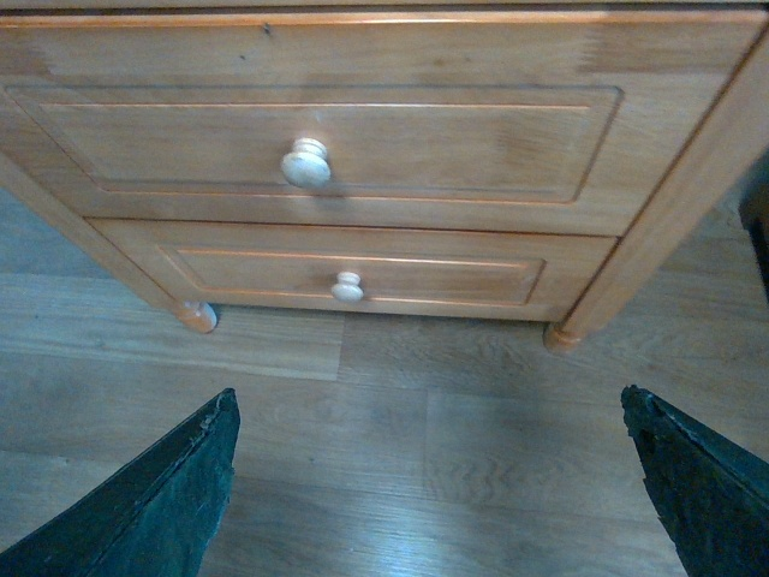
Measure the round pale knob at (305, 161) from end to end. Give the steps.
Physical span ≈ 2.6 cm
Endpoints: (305, 138), (305, 188)
Span in the image = 188 − 138 = 50 px
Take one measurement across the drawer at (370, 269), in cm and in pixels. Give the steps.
Physical span ≈ 37.1 cm
Endpoints: (129, 258), (589, 280)
Span in the image = √((589 − 129)² + (280 − 258)²) = 461 px
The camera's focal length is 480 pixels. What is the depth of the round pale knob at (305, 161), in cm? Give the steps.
Distance = focal length × physical span / span in the image = 480 × 2.6 / 50 = 25.0 cm
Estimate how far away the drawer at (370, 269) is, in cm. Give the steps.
Distance = focal length × physical span / span in the image = 480 × 37.1 / 461 = 38.6 cm
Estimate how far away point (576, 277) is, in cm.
36.5
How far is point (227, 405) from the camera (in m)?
0.09
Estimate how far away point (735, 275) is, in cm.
55.4
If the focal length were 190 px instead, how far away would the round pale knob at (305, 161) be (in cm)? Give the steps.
Distance = focal length × physical span / span in the image = 190 × 2.6 / 50 = 9.9 cm
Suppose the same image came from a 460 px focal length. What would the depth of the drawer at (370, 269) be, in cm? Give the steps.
Distance = focal length × physical span / span in the image = 460 × 37.1 / 461 = 37.0 cm
